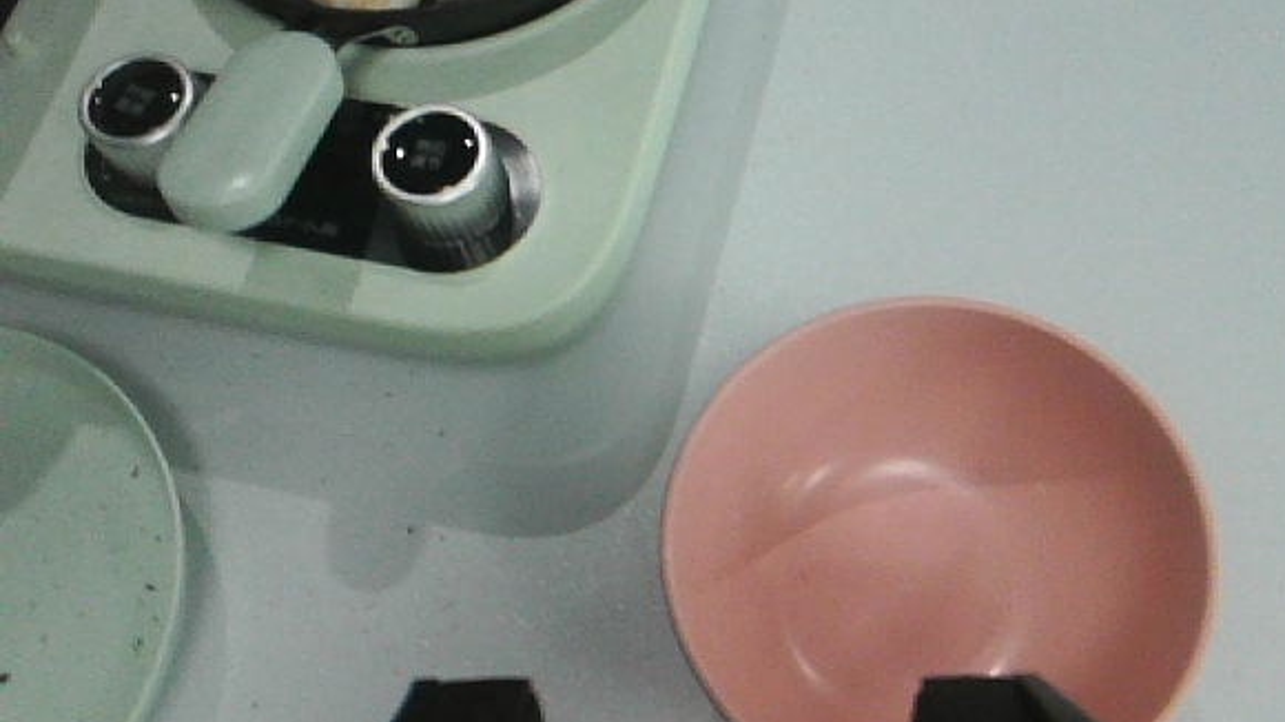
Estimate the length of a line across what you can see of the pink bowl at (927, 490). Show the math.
Real span ~ 13.3 cm
Opposite edges: (673, 620), (1189, 466)
Span in pixels = sqrt((1189 - 673)**2 + (620 - 466)**2) = 538 px
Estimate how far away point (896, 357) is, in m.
0.295
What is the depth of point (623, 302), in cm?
36.3
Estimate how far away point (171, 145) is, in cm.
27.3
